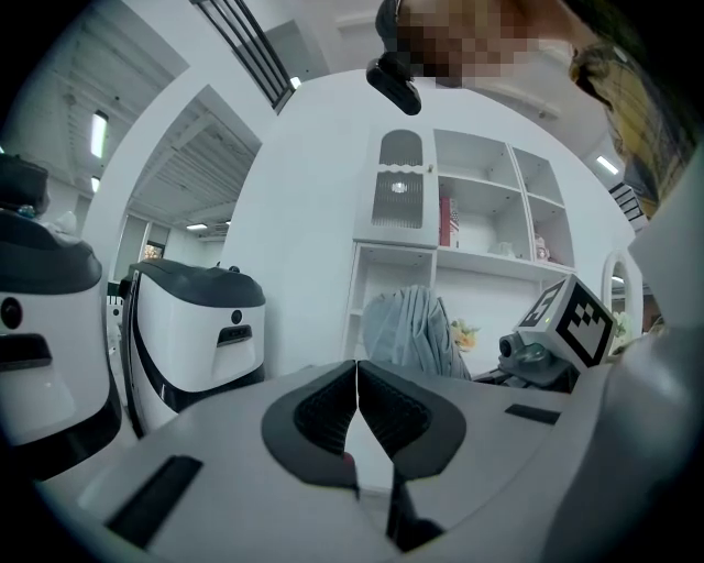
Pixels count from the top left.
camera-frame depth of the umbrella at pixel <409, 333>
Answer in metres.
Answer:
0.113m
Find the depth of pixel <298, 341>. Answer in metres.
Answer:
0.856m
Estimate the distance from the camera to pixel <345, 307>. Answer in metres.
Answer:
0.565m
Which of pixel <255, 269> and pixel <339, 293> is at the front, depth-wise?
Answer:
pixel <339, 293>
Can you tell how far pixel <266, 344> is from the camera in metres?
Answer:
0.900m
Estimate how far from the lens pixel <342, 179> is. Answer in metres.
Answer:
0.930m
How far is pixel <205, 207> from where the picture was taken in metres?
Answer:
2.849m
